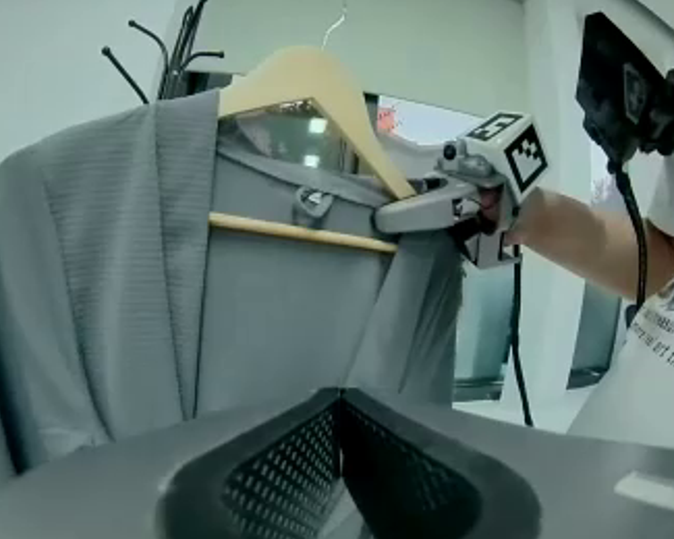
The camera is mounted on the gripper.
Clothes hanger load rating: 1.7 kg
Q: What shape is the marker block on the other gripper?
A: Roughly a cube
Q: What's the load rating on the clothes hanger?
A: The clothes hanger is rated for 1.7 kg.
Q: Checking: how far is the garment at pixel (x=113, y=295) from my camera right now? Answer in centimeters. Round it. Reply in plain English.
A: It's 20 cm away.
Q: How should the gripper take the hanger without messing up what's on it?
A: Grip the wooden frame firmly and keep it level so the clothing doesn't slide off.
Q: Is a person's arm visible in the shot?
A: Yes, on the right
Q: Based on this photo, what's the distance between the garment at pixel (x=113, y=295) and the surface at (x=546, y=88)? Answer in centimeters. Round it. Reply in plain English.
A: Roughly 163 cm in a straight line.
